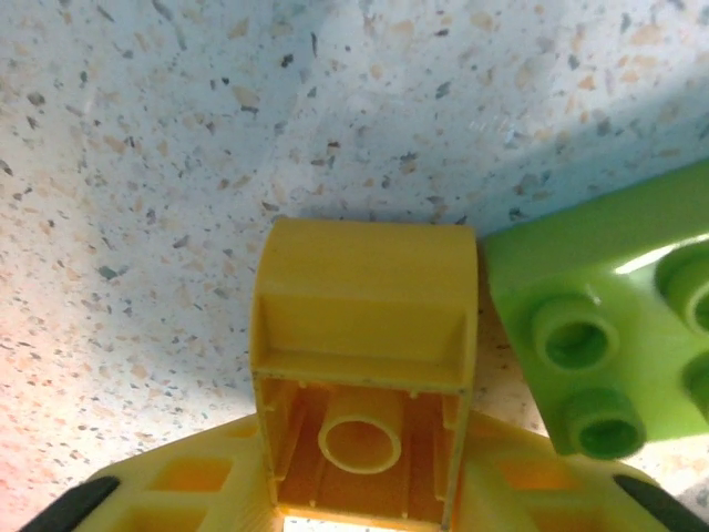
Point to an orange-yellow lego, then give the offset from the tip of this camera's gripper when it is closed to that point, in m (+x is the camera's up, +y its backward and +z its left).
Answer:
[365, 333], offset (0.025, 0.029, 0.000)

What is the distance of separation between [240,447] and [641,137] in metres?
0.08

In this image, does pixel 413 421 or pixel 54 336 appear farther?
pixel 54 336

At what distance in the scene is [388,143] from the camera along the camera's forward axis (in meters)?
0.07

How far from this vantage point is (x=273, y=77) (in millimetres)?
67

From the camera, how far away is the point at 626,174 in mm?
64

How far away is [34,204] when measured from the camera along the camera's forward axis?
0.09 meters

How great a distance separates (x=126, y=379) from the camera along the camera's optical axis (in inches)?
4.22

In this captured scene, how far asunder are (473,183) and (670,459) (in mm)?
70

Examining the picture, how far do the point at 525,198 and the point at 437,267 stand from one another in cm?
1.9

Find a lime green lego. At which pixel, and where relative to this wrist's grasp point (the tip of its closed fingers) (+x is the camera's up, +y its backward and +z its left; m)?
(603,333), offset (0.026, 0.036, -0.031)

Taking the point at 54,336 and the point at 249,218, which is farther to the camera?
the point at 54,336

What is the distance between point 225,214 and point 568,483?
72mm

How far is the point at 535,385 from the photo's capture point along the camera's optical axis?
63mm

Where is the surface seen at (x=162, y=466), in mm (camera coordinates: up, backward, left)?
(-30, -67, 30)

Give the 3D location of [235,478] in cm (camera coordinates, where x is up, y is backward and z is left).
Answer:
(-3.1, -6.4, 1.8)

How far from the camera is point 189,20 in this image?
0.07 metres

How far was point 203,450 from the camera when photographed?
0.234 ft

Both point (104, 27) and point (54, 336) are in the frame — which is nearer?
point (104, 27)
